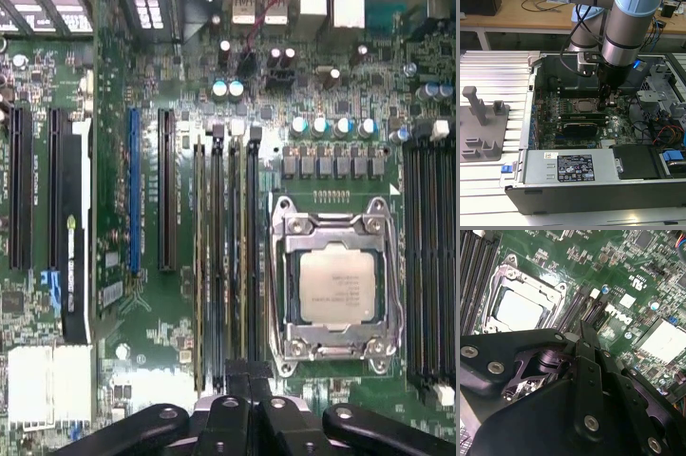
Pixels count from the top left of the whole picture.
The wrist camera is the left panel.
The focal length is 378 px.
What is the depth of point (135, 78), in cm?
21.8
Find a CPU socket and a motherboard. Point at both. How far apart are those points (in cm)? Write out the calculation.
CPU socket: at (339, 286), depth ≈ 21.2 cm
Motherboard: at (158, 332), depth ≈ 21.3 cm
Gap across the image ≈ 10.6 cm
Depth gap = 21.3 - 21.2 = 0.1 cm
Total distance = sqrt(gap across the image^2 + depth gap^2) = sqrt(10.6^2 + 0.1^2) = 10.6 cm
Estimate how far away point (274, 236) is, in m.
0.217
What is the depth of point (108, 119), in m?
0.159
